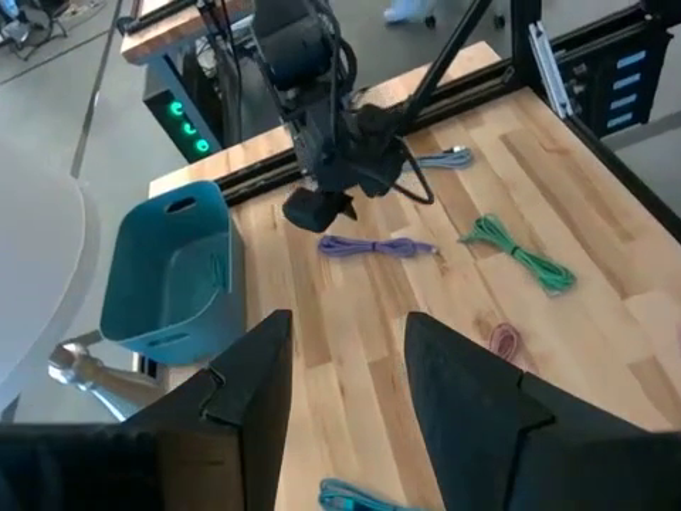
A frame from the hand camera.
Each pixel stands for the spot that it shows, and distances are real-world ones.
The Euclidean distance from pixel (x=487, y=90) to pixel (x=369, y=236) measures 36.1 centimetres.
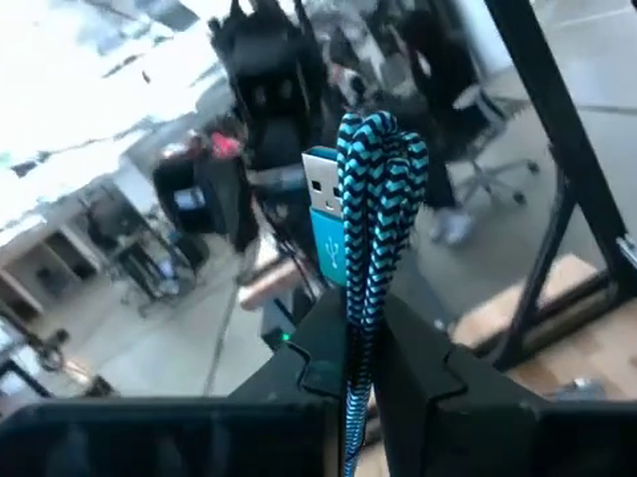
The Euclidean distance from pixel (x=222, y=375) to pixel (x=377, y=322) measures 364.1 centimetres.
